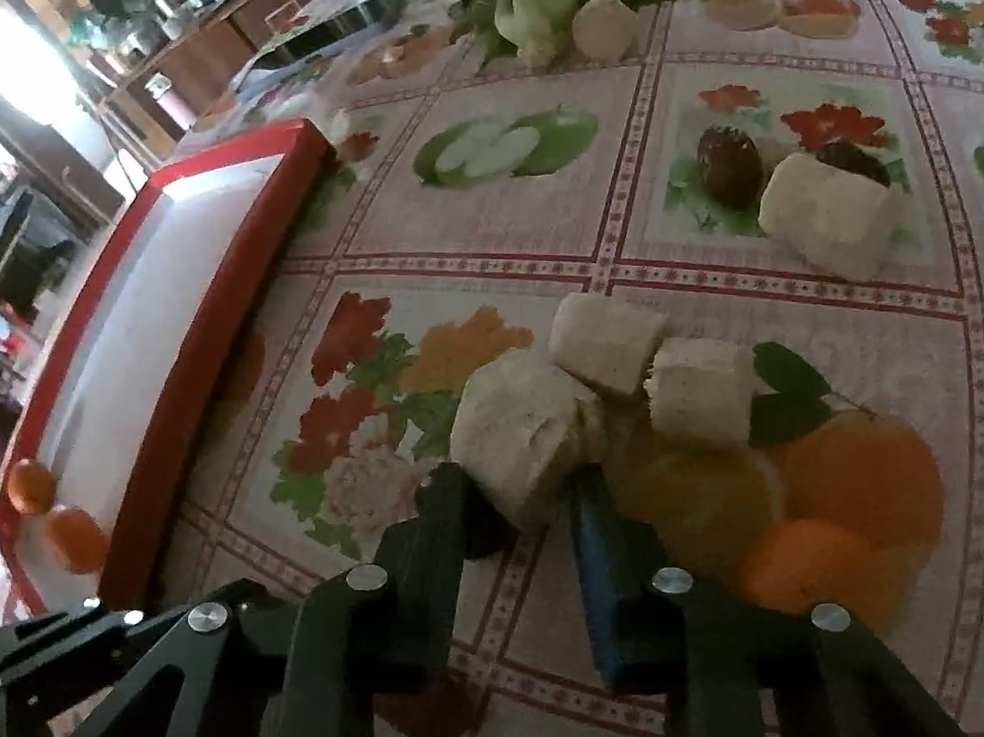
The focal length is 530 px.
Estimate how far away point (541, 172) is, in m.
0.197
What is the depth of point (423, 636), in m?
0.070
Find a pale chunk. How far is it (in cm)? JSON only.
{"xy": [528, 423], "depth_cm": 11.5}
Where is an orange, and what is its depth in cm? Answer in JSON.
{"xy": [805, 563], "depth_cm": 8.3}
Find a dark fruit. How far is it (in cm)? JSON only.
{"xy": [729, 160], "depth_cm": 14.8}
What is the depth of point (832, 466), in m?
0.112
